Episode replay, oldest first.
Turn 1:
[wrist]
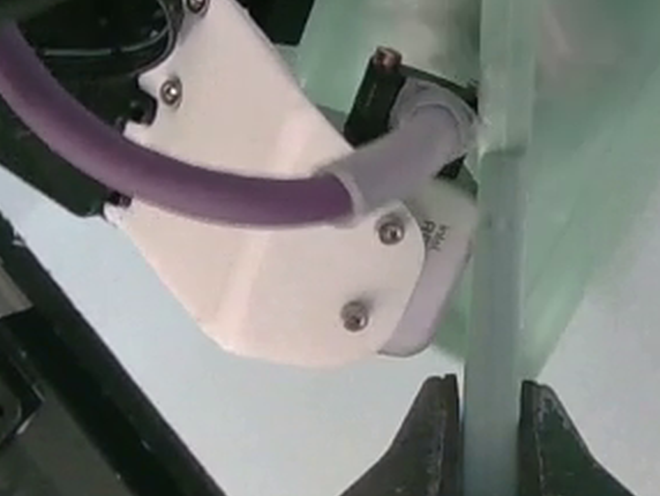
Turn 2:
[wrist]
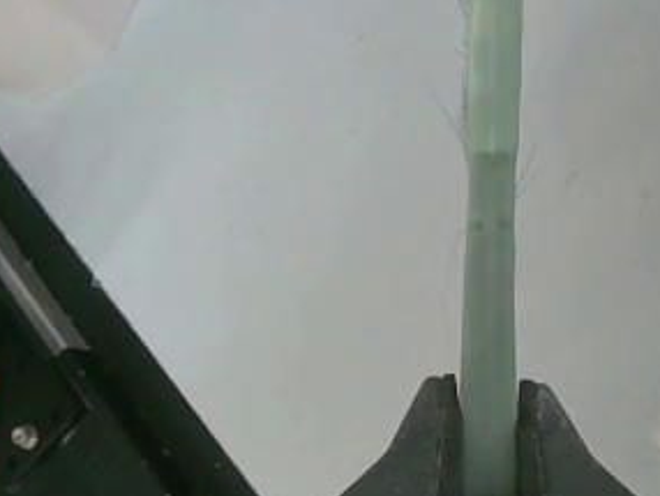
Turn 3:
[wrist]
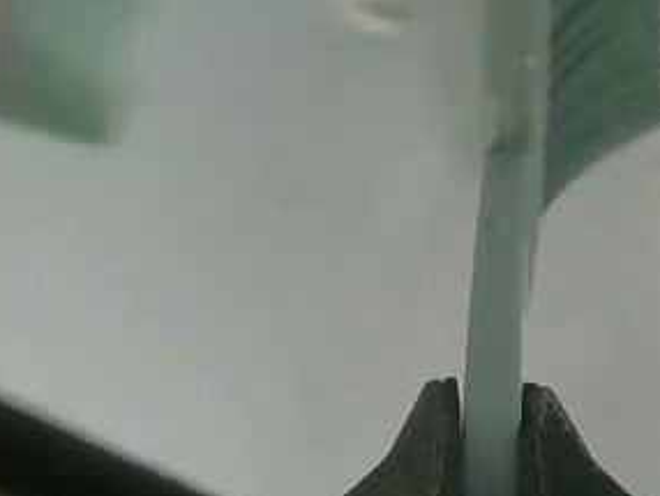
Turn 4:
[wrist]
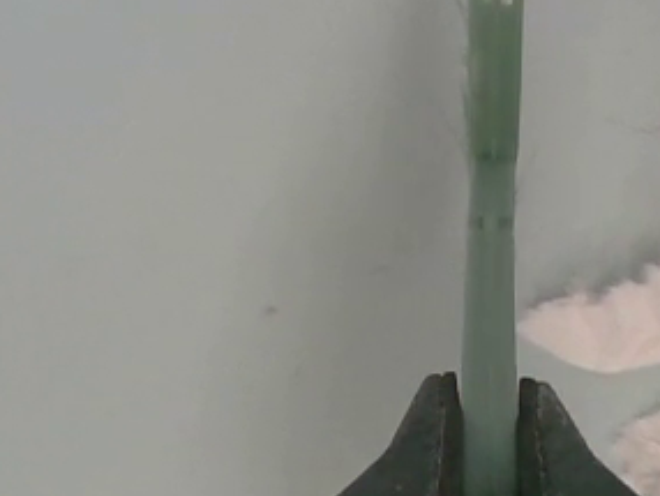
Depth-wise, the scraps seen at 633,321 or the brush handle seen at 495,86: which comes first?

The brush handle, I think.

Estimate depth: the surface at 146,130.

Looks like 49.2 centimeters.

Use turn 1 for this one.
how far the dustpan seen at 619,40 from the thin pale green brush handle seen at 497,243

Roughly 16.2 centimeters in a straight line.

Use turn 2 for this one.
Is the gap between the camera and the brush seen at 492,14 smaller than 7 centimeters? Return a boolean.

False

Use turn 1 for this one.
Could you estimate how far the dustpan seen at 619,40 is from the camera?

Maybe 28.0 centimeters.

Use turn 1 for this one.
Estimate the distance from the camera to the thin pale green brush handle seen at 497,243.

Its depth is about 14.7 centimeters.

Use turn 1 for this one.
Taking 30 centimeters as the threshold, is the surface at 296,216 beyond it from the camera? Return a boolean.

False

